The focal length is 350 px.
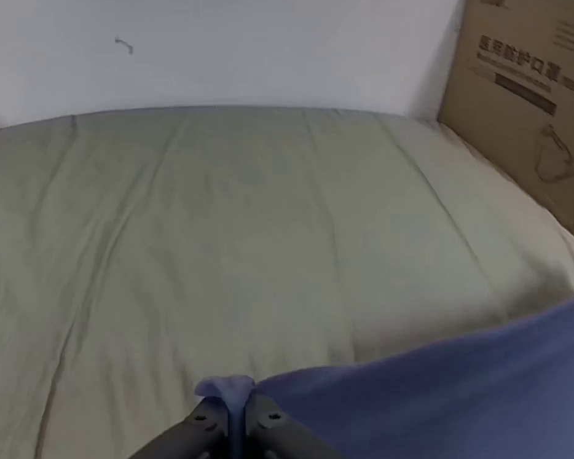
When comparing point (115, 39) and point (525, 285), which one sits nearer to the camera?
point (525, 285)

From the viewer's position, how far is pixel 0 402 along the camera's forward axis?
0.663 feet

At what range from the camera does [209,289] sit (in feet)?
1.147

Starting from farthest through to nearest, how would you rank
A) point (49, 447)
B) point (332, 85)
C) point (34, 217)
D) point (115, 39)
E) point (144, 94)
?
1. point (332, 85)
2. point (144, 94)
3. point (115, 39)
4. point (34, 217)
5. point (49, 447)

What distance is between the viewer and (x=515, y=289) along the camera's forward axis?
0.425 meters

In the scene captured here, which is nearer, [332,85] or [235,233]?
[235,233]

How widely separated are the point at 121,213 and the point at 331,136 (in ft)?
1.578

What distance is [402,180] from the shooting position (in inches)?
24.52

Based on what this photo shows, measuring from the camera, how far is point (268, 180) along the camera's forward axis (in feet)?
1.793

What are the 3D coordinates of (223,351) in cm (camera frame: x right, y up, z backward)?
(-5.5, -10.8, -29.4)

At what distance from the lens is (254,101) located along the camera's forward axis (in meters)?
0.876

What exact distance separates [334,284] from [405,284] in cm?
9.1

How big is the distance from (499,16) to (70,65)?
1107 millimetres

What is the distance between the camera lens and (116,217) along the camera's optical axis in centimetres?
42.2

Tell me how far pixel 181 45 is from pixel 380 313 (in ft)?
2.406

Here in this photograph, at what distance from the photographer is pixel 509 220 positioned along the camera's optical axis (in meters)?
0.585

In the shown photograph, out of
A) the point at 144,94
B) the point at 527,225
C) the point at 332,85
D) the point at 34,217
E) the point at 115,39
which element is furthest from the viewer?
the point at 332,85

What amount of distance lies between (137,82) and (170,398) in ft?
2.490

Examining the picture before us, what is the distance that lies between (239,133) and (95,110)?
39.7cm

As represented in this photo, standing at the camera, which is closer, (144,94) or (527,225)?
(527,225)

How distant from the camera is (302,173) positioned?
583 mm

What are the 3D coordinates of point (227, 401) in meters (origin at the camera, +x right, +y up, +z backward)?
(-0.018, -0.055, -0.102)

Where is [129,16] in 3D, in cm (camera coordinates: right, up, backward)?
(-33.9, 50.1, -65.4)
